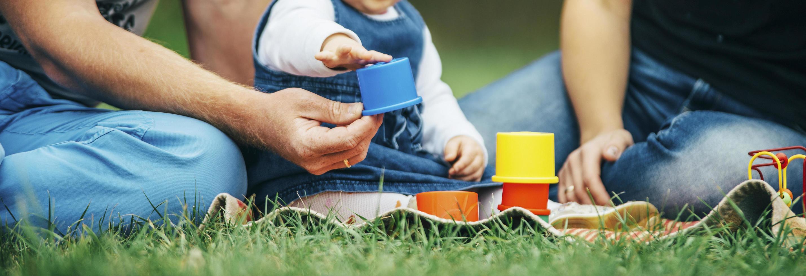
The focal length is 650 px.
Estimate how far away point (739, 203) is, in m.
0.843
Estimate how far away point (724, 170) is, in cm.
101.9
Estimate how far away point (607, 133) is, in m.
1.214
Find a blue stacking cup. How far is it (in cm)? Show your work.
Location: (387, 87)
Endpoints: (361, 94), (413, 79)
Apparent span = sqrt((413 - 361)**2 + (94 - 79)**2) = 54 px
True span ~ 7.0 cm
Distance from the camera = focal length * true span / apparent span = 650 * 7.0 / 54 = 84.3 cm
